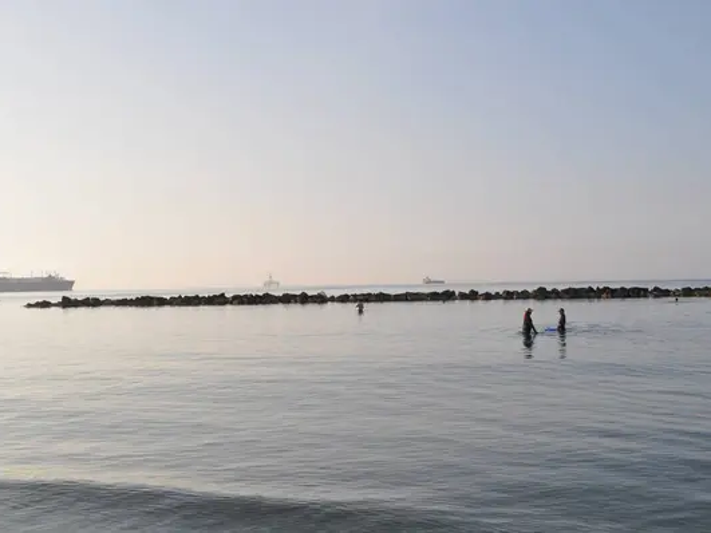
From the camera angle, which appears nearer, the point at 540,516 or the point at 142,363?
the point at 540,516

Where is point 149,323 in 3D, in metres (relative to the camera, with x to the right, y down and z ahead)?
(-19.27, 5.33, 67.88)

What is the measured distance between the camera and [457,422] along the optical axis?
1780 centimetres

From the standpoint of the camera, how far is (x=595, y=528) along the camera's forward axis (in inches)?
400

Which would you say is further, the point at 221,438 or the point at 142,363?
the point at 142,363

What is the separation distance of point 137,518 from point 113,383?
56.0 feet

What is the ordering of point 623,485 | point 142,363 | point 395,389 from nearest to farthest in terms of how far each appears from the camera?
point 623,485 → point 395,389 → point 142,363

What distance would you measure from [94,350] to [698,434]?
34.7 metres

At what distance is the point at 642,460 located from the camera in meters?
13.8

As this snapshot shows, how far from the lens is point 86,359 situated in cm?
3685

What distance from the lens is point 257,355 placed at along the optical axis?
1435 inches

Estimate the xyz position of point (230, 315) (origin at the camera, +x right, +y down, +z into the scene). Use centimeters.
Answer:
(-1358, 535, 7899)

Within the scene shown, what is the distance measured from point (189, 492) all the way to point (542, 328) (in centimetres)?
4065

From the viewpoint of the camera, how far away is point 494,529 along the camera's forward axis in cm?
1028

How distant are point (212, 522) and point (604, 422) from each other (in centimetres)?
1041

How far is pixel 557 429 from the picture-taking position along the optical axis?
16683 millimetres

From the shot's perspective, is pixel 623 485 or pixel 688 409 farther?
pixel 688 409

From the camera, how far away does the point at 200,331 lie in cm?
5522

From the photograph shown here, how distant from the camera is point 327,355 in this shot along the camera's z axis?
35.4 metres

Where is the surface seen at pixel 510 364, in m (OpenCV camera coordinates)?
(6.43, 4.08, 29.69)

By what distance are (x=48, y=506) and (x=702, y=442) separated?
1270 centimetres

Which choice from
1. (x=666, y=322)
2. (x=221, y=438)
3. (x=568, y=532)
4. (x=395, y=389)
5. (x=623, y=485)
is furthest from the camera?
(x=666, y=322)

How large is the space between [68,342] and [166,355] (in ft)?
46.6
